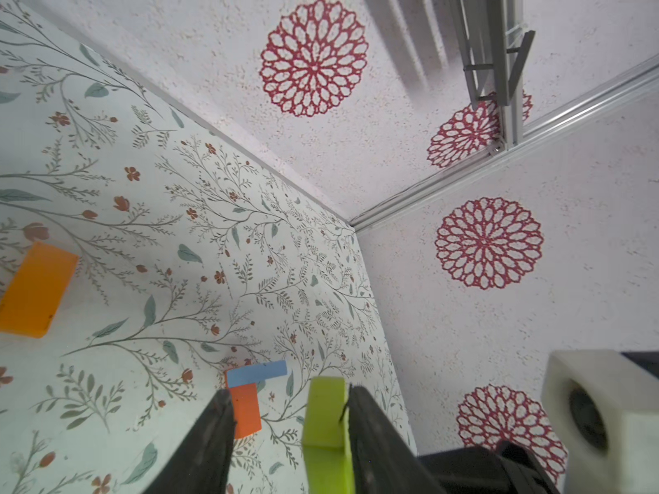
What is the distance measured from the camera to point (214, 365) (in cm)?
27.7

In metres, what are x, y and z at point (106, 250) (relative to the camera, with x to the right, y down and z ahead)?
(-0.200, 0.003, 0.224)

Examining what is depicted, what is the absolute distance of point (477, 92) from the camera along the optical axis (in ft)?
1.435

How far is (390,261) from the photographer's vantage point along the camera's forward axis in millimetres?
808

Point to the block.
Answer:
(326, 431)

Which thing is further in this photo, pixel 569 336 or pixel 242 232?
pixel 569 336

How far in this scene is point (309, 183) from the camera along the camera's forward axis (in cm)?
66.9

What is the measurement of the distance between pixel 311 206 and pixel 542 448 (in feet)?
2.049

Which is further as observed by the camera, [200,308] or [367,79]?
[367,79]

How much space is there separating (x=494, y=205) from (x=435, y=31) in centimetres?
41.6

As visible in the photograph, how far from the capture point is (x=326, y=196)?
2.406 feet

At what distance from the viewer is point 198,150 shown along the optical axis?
1.227 feet

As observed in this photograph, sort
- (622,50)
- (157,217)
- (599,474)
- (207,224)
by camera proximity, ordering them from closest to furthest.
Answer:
1. (599,474)
2. (157,217)
3. (207,224)
4. (622,50)

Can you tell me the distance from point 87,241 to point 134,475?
0.581 feet

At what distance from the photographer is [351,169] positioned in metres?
0.670

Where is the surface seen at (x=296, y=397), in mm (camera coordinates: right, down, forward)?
(-46, 184, 362)

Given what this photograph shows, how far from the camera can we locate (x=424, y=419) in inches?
26.73

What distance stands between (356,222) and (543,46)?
508mm
